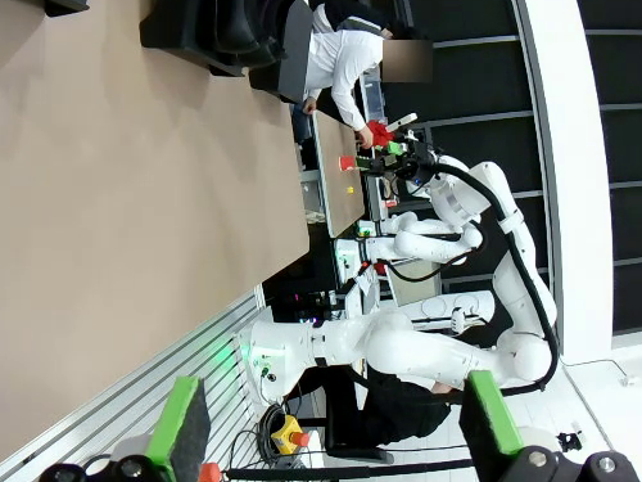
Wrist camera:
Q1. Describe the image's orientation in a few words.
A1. Rotated sideways, about a quarter turn

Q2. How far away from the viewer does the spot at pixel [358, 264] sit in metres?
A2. approx. 2.34 m

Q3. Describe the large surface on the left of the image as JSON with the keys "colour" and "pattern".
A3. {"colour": "beige", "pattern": "plain"}

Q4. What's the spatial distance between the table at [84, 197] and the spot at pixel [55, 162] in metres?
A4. approx. 0.05 m

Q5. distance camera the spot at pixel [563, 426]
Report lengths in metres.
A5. approx. 2.95 m

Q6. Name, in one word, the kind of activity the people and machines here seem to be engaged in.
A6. Robotics

